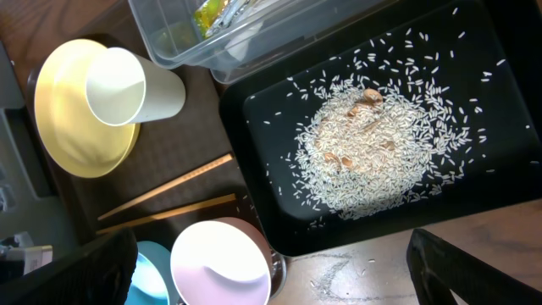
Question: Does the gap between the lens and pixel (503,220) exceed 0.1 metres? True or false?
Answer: true

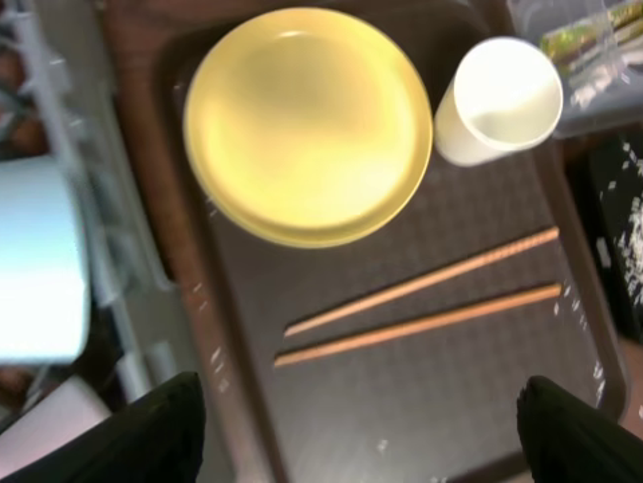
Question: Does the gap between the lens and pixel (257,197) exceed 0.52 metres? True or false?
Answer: false

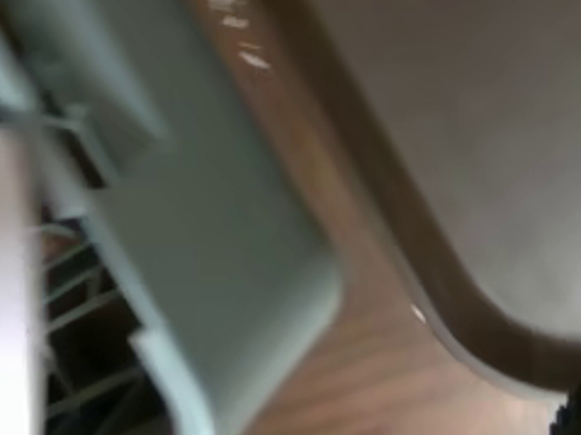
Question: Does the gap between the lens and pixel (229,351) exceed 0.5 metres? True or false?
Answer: false

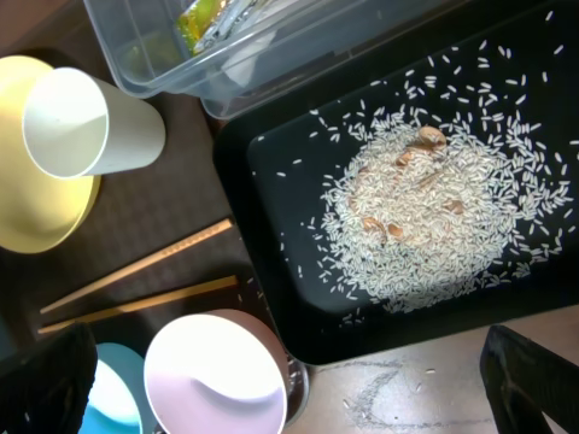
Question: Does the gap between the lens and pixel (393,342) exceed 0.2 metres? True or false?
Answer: true

